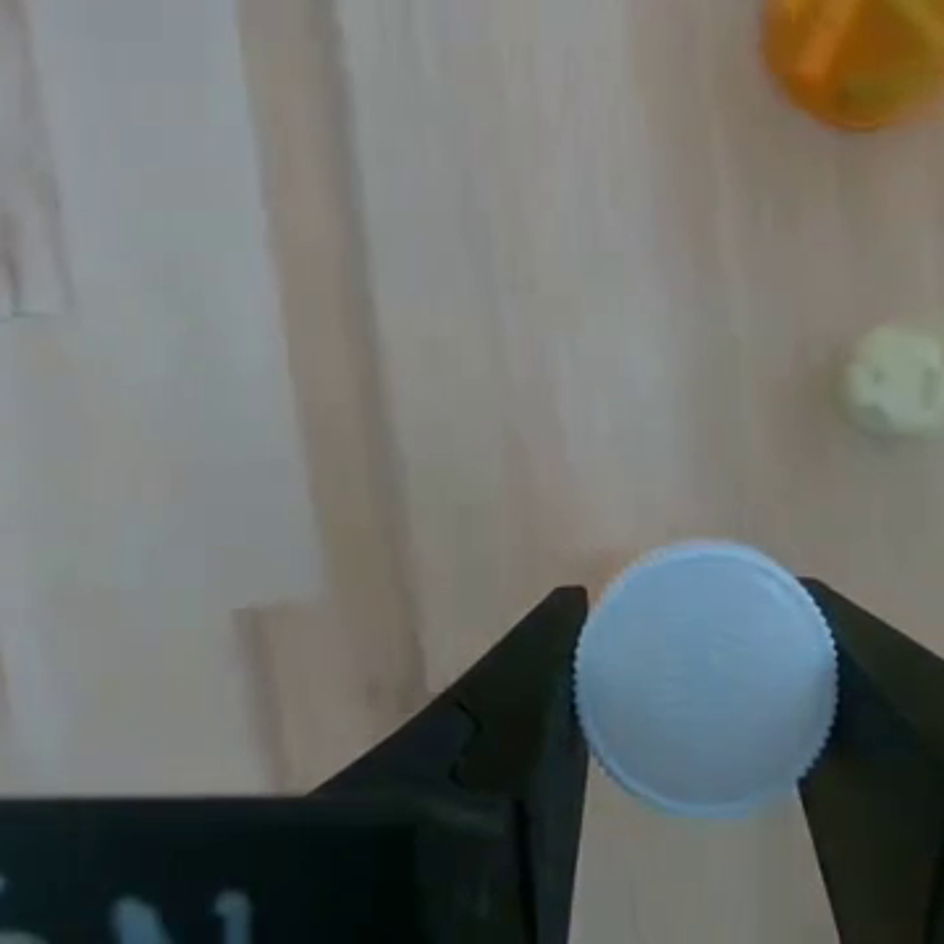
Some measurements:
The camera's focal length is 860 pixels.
In a copy of this image mirrored top-to-bottom, is the orange bottle @ (864, 56) to the right or left of the white cap @ (706, 659)? Answer: right
Starting a slow upward pan at the bottom of the picture, which would a viewer see before the other: the white cap @ (706, 659) or the orange bottle @ (864, 56)? Answer: the white cap
Someone told to hand over the right one of the orange bottle @ (864, 56) and the white cap @ (706, 659), as seen in this photo, gives the orange bottle @ (864, 56). Was that wrong? Answer: no
If you rotated this photo by 180 degrees, would the orange bottle @ (864, 56) be the lower of the two, compared with the white cap @ (706, 659)? Answer: yes
If a function returns true when its first argument is nearer the camera, does `check(the orange bottle @ (864, 56), the white cap @ (706, 659))` return true? Answer: no
